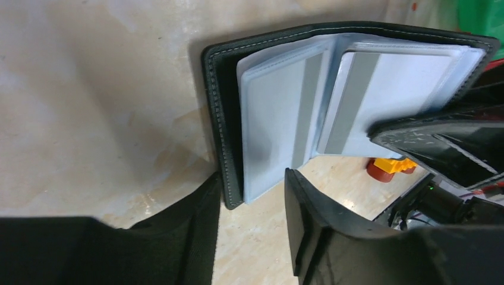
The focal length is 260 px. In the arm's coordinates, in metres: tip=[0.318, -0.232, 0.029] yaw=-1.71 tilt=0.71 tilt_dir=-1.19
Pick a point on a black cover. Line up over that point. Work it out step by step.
Black cover: pixel (221, 56)
Where the gripper would land: (252, 172)
Error right in the picture ≈ -0.016 m
Error up in the picture ≈ 0.068 m
Picture right, in the arm's axes = (cos(yaw), sin(yaw)) = (cos(-1.71), sin(-1.71)) = (-0.139, -0.990)
Picture up, in the arm's axes = (-sin(yaw), cos(yaw)) = (0.990, -0.139)
Move = error right × picture right + error up × picture up = -0.016 × (-0.139, -0.990) + 0.068 × (0.990, -0.139) = (0.070, 0.006) m
Goal = tip + move = (0.318, -0.232) + (0.070, 0.006) = (0.388, -0.226) m
Length of the move = √(0.070² + 0.006²) = 0.070 m
Lined up to begin with (within 0.02 m)? 0.070 ≥ 0.02, so no
